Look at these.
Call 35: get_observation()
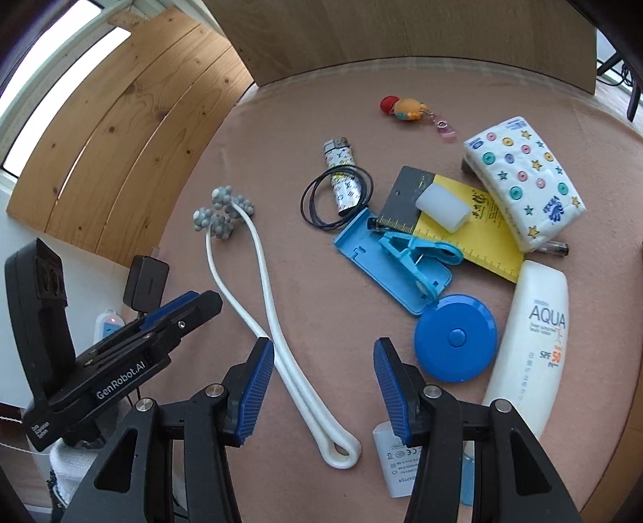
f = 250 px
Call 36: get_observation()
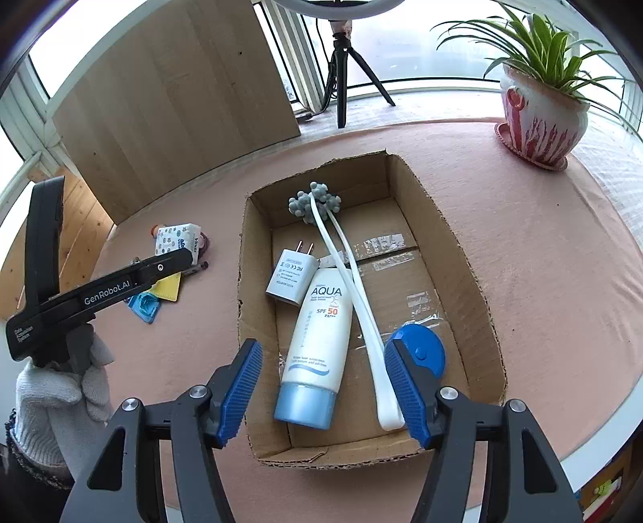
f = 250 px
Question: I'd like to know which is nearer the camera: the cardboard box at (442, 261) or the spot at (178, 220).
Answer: The cardboard box at (442, 261).

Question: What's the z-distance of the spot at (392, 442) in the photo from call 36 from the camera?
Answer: 14.4 cm.

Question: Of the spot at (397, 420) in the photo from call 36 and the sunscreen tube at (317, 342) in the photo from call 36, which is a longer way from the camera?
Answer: The sunscreen tube at (317, 342) in the photo from call 36.

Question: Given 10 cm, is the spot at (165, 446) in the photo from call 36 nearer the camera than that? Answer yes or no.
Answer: No.

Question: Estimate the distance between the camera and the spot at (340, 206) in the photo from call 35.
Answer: 17.6 cm.

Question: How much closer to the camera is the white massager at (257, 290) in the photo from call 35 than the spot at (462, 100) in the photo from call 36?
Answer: 19.6 cm.

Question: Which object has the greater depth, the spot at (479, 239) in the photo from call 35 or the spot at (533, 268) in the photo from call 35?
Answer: The spot at (479, 239) in the photo from call 35.

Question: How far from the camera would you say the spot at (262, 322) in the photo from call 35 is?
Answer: 18.9 cm.

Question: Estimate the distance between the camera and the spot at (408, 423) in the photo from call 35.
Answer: 6.7 cm.

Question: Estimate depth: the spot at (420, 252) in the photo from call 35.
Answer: 13.9 cm.

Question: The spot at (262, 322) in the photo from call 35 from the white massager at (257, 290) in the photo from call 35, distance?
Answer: 2.7 cm.

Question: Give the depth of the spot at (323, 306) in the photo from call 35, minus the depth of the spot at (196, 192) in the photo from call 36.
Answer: -24.9 cm.

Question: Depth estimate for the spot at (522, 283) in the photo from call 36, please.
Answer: 19.3 cm.

